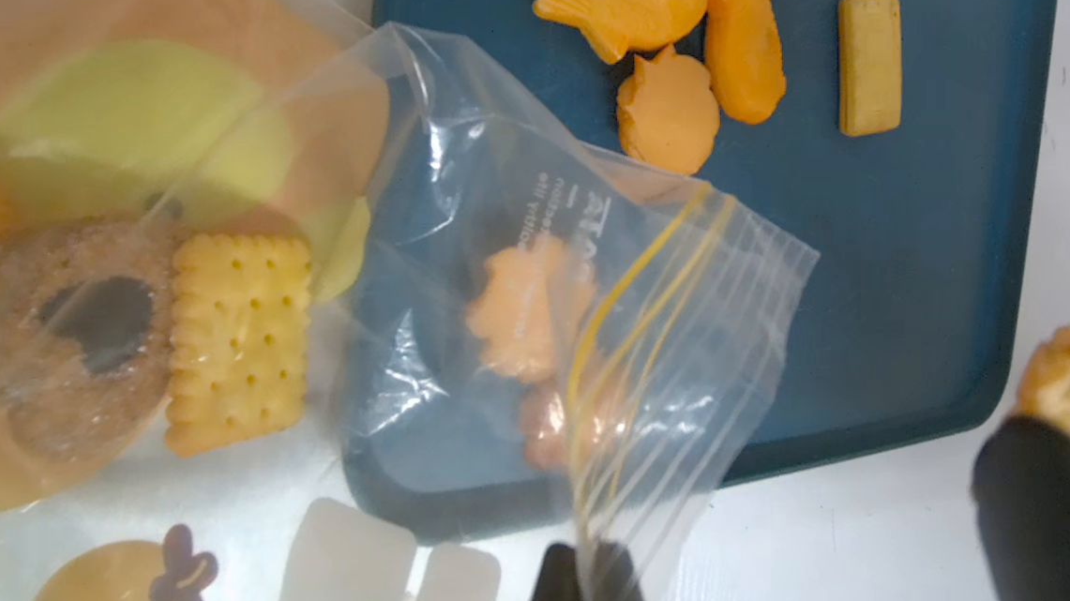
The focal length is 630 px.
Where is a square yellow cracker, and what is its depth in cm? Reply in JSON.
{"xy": [242, 342], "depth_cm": 15.1}
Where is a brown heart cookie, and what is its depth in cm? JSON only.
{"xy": [81, 331], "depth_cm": 13.8}
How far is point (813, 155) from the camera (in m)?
0.270
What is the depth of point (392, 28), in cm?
16.4
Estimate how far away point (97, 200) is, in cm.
13.7
